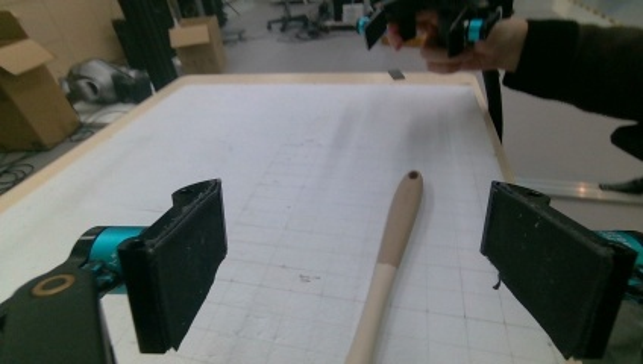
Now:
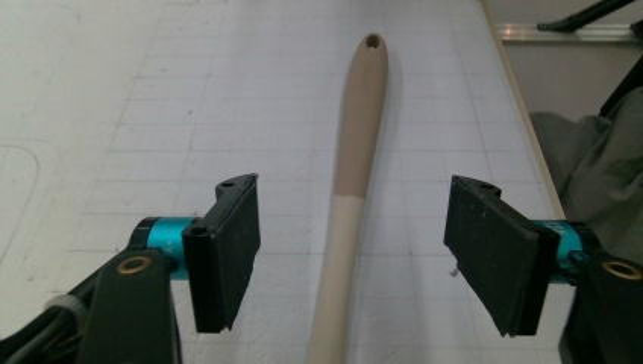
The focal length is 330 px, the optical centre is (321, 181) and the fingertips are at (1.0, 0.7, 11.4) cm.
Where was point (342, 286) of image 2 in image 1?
[375, 322]
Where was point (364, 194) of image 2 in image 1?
[397, 266]
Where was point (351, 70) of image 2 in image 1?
[397, 191]
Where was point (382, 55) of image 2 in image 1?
[419, 183]
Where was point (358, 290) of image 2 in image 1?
[387, 329]
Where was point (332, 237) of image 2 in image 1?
[372, 290]
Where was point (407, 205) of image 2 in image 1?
[428, 279]
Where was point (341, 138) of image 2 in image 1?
[385, 230]
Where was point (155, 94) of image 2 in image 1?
[268, 194]
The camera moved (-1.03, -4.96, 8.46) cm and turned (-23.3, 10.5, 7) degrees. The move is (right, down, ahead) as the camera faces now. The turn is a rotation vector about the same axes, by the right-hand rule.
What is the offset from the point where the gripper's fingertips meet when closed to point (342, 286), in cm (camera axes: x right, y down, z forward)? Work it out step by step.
In image 1: (375, 322)
Lens distortion: small
Corrected for the turn = (375, 322) rotated by (23.3, -10.5, -7) degrees = (319, 176)
Disparity in y = 176 - 286 = -110 px
Pixels from centre = 176 - 181 = -5 px
Depth = (focal length * move down - pixels from centre * move ahead) / disparity = (330 * (-4.96) - (-5) * 8.46) / (-110) = (-1636.8 - (-42.3)) / (-110) = -1594.5 / (-110) = 14.5 cm
Right of the camera = (x - centre x) * depth / focal length = (342 - 321) * 14.5 / 330 = 0.9 cm
Down from the camera = (y - centre y) * depth / focal length = (286 - 181) * 14.5 / 330 = 4.6 cm
Offset = (right, down, depth) - fingertips = (0.9, 4.6, 14.5) - (1.0, 0.7, 11.4) = (-0.1, 3.9, 3.1) cm
Would closing now pinch that exact spot? no
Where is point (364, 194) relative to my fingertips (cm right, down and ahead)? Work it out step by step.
In image 1: (397, 266)
Lens distortion: small
Corrected for the turn = (397, 266) rotated by (23.3, -10.5, -7) degrees = (335, 123)
Disparity in y = 123 - 194 = -71 px
Pixels from centre = 123 - 181 = -58 px
Depth = (focal length * move down - pixels from centre * move ahead) / disparity = (330 * (-4.96) - (-58) * 8.46) / (-71) = (-1636.8 - (-490.68)) / (-71) = -1146.12 / (-71) = 16.1 cm
Right of the camera = (x - centre x) * depth / focal length = (364 - 321) * 16.1 / 330 = 2.1 cm
Down from the camera = (y - centre y) * depth / focal length = (194 - 181) * 16.1 / 330 = 0.6 cm
Offset = (right, down, depth) - fingertips = (2.1, 0.6, 16.1) - (1.0, 0.7, 11.4) = (1.1, -0.1, 4.7) cm
Would closing now pinch that exact spot? no
